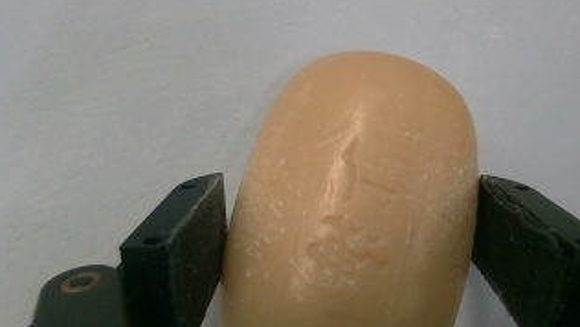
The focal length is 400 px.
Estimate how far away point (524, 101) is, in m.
0.124
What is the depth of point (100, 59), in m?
0.123
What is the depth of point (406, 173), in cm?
8.5
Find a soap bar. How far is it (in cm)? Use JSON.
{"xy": [353, 221], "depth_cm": 8.0}
